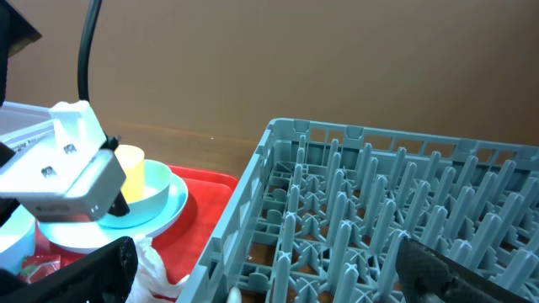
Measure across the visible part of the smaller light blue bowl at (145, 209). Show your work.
True size ≈ 10.0 cm
Edge pixels: (120, 228), (168, 167)
Apparent size = √((168 - 120)² + (228 - 167)²) = 78 px
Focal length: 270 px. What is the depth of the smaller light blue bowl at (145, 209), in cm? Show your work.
Depth = focal length · true size / apparent size = 270 · 10.0 / 78 = 34.6 cm
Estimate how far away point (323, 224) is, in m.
0.370
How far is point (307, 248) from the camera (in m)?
0.317
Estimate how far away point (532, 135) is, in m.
0.529
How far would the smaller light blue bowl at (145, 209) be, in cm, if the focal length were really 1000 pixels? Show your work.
Depth = focal length · true size / apparent size = 1000 · 10.0 / 78 = 128.2 cm
